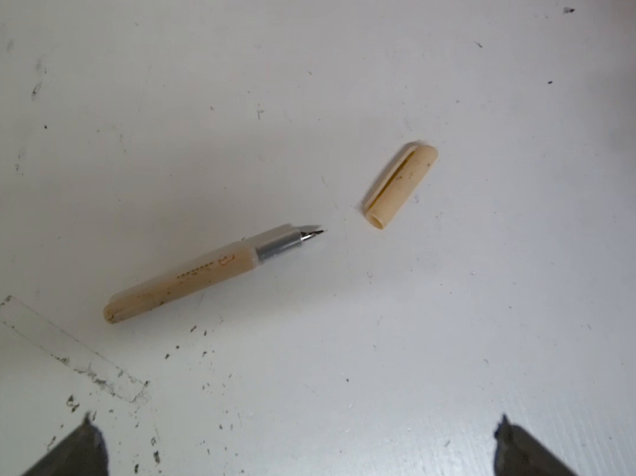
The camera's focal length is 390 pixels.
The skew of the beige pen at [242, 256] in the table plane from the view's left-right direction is 22°.
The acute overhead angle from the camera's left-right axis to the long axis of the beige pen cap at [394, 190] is 49°.
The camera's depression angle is 77°.
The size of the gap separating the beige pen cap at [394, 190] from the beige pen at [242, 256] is 2.9 cm.
